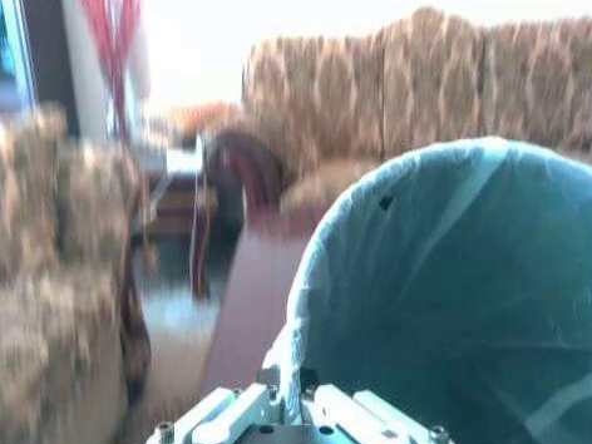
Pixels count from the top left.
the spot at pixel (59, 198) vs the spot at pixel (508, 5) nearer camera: The spot at pixel (59, 198).
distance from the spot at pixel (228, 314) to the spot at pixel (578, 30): 2.34 m.
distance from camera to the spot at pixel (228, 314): 0.79 m.
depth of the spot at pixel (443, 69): 2.28 m.
